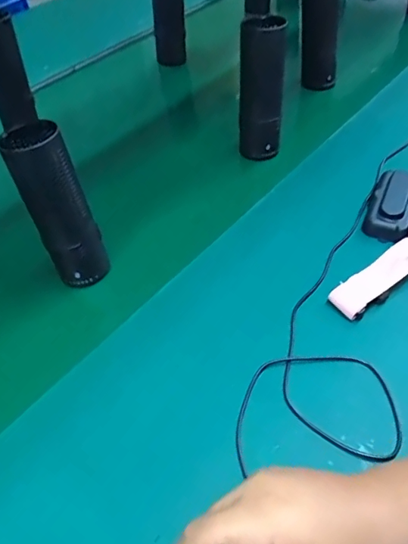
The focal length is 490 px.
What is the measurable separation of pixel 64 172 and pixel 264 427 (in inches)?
11.06

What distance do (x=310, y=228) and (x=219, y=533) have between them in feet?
1.436

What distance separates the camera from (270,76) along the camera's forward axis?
587 millimetres

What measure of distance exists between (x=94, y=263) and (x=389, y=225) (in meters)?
0.314

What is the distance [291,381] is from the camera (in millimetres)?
411

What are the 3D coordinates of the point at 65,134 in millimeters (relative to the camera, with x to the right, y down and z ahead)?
(-267, -266, 945)

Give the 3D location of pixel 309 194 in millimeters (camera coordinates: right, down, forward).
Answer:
(131, -96, 601)

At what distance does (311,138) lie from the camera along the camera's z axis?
83.2 centimetres

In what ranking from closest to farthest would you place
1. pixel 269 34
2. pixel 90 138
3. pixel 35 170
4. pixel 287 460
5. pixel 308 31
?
pixel 287 460, pixel 35 170, pixel 269 34, pixel 308 31, pixel 90 138

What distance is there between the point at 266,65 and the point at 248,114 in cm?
6.2

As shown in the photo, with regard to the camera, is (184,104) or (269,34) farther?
(184,104)

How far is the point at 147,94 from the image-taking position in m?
0.913

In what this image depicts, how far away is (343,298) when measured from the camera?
1.489 feet

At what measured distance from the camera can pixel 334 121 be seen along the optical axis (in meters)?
0.814

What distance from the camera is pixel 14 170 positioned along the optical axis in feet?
1.404

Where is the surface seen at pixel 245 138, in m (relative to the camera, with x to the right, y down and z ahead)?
(0.055, -0.176, 0.644)

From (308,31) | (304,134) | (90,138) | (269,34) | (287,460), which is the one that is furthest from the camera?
(90,138)

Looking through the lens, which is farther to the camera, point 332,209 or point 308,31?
point 308,31

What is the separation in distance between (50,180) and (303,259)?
1.083 ft

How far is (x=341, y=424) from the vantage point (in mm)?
386

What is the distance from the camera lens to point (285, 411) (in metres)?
0.393

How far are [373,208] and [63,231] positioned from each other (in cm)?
32.9

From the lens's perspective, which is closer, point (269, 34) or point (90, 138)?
point (269, 34)
